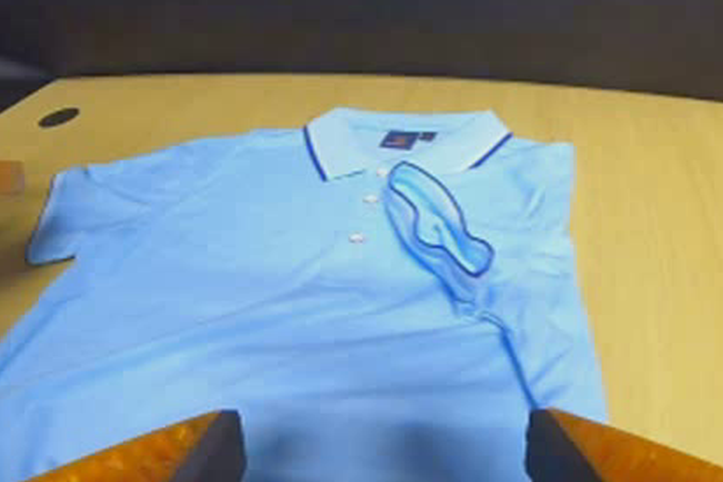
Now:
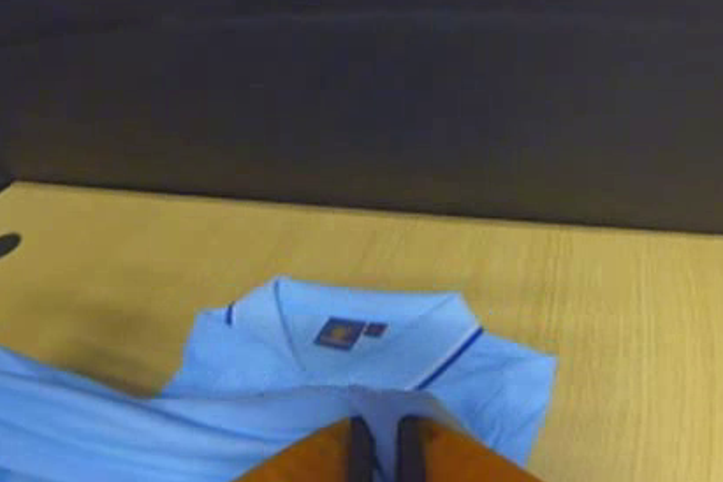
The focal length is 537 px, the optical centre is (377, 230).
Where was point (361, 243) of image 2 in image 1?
[404, 93]
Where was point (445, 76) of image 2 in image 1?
out of view
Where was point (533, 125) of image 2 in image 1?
out of view
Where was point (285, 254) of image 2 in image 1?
[342, 100]
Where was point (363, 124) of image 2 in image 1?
out of view
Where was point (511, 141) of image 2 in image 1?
[526, 9]
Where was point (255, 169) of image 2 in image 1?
[319, 37]
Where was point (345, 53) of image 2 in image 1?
out of view
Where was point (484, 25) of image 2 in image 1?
out of view
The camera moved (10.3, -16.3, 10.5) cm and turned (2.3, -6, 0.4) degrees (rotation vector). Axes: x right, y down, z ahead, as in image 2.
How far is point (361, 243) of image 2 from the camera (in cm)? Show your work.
In image 1: (404, 93)
Lens distortion: too large to triangulate
Estimated depth: about 47.2 cm
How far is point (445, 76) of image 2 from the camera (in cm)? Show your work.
In image 1: out of view, so can't triangulate
Estimated depth: about 32.3 cm
